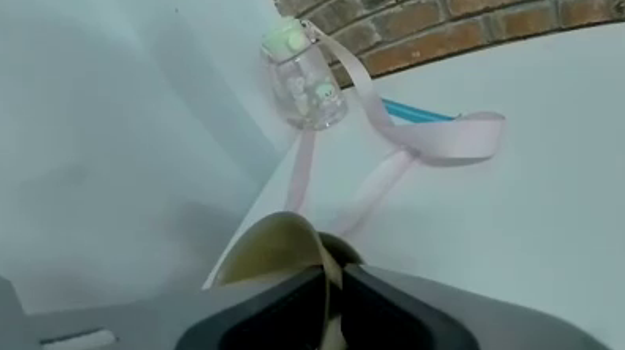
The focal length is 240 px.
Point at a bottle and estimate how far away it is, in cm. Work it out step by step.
Pixel: (308, 93)
Endpoints: (272, 88), (325, 63)
Apparent size = sqrt((325 - 272)^2 + (88 - 63)^2) = 59 px
True size: about 9.2 cm
Distance = focal length * true size / apparent size = 240 * 9.2 / 59 = 37.4 cm
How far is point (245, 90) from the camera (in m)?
0.382
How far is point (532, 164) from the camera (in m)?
0.171
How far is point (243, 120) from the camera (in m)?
0.399
